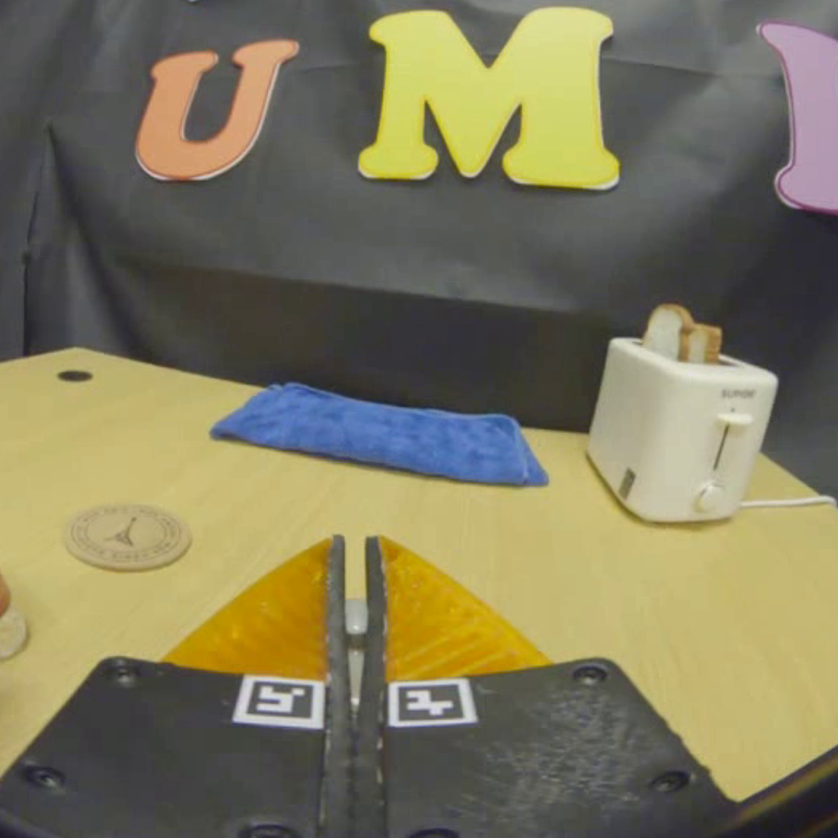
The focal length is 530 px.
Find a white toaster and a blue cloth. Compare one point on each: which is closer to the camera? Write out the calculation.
White toaster: pixel (677, 425), depth: about 38.0 cm
Blue cloth: pixel (379, 436), depth: about 55.4 cm
Depths: 38.0 < 55.4
Closer to the camera: white toaster
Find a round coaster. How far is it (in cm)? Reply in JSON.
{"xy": [126, 537], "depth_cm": 32.4}
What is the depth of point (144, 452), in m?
0.492
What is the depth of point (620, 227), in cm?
58.0
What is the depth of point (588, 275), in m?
0.614
